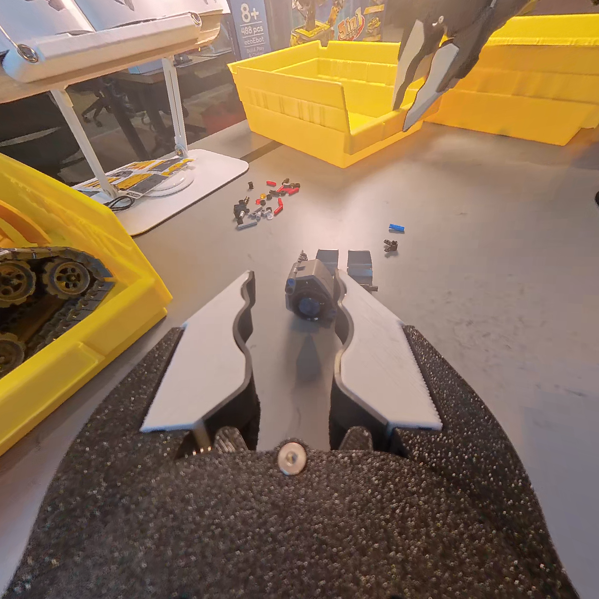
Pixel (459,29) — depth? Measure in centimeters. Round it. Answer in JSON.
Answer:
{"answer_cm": 27}
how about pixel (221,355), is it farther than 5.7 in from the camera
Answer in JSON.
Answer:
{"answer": false}
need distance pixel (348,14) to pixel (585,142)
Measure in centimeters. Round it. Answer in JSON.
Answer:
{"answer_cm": 48}
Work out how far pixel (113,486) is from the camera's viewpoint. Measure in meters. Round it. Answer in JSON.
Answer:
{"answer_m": 0.05}
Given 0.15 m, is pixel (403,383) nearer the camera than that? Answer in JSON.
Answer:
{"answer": true}
